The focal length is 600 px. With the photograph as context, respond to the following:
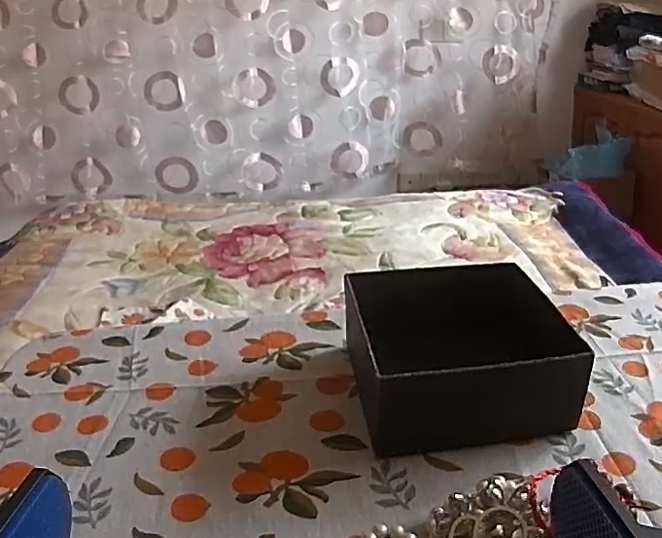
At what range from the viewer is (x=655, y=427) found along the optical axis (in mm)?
331

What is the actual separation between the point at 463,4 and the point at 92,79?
1392 mm

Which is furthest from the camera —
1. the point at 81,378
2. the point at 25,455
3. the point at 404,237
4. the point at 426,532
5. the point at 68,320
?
the point at 404,237

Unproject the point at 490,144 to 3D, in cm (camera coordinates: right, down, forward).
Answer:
(62.8, -49.3, 227.3)

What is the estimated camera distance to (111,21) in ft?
6.306

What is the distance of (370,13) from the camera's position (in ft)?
6.718

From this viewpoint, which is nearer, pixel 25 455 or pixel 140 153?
pixel 25 455

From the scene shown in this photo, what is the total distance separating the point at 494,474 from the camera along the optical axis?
1.011 ft

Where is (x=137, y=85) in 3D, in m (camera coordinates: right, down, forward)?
(-0.698, -0.676, 2.033)

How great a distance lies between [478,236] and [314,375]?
1004mm

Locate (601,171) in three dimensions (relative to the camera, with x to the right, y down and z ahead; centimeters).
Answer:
(93.3, -34.4, 190.6)

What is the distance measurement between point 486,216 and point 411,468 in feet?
3.901

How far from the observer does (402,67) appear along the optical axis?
2.148 meters

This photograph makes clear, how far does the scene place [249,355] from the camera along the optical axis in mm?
427

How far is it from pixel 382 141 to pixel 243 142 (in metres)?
0.526

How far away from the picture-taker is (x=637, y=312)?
46.5cm

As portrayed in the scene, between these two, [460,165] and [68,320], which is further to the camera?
[460,165]

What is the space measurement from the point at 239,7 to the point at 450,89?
0.841m

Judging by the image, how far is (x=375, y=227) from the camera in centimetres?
137.4

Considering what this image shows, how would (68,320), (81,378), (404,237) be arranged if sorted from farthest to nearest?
(404,237) → (68,320) → (81,378)

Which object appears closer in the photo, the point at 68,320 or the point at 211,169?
the point at 68,320

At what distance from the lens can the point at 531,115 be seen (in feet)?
7.359

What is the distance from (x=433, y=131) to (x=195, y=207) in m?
1.118
